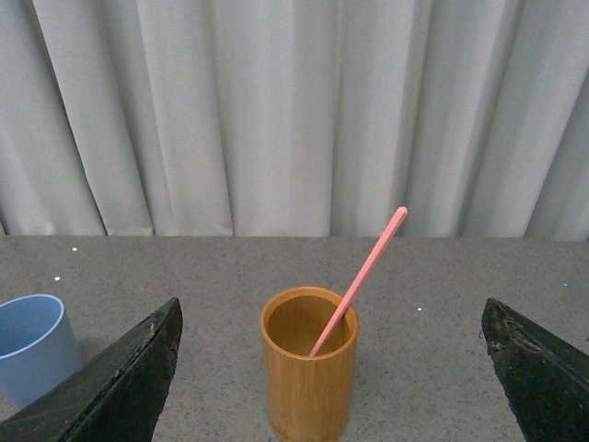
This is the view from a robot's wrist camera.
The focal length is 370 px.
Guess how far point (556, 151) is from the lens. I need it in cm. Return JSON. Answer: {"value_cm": 57.0}
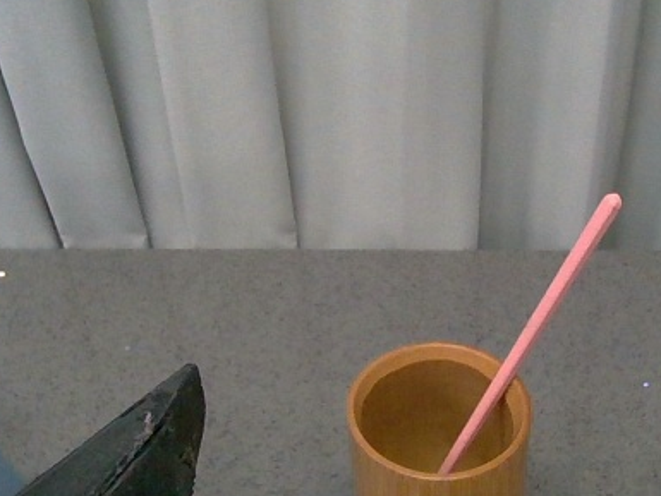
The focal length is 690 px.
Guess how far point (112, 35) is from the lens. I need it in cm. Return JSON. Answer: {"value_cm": 57.9}
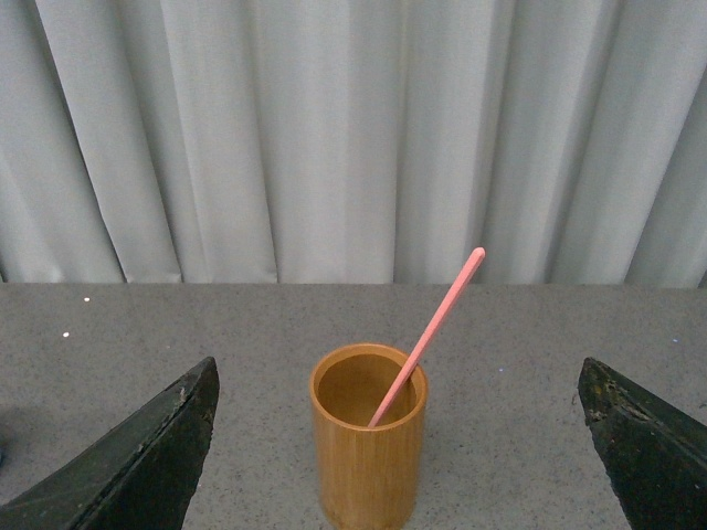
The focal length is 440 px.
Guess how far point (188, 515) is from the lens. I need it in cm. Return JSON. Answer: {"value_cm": 34.8}
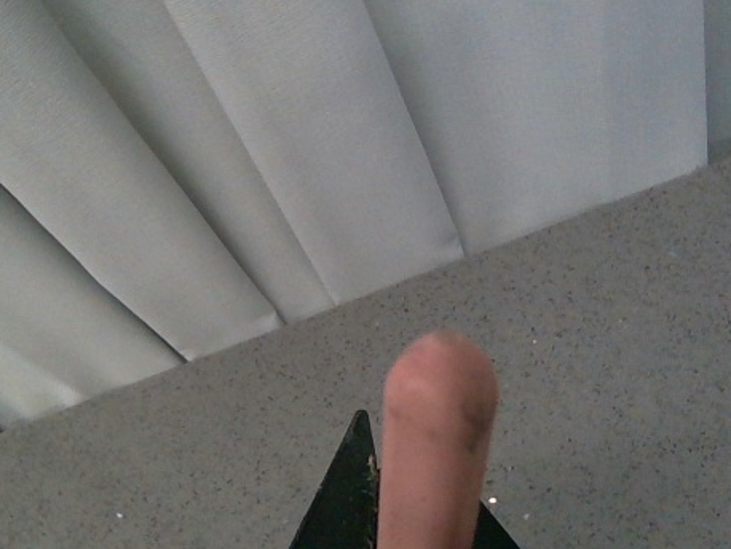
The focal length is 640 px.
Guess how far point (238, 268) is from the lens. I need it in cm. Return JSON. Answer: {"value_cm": 42.4}
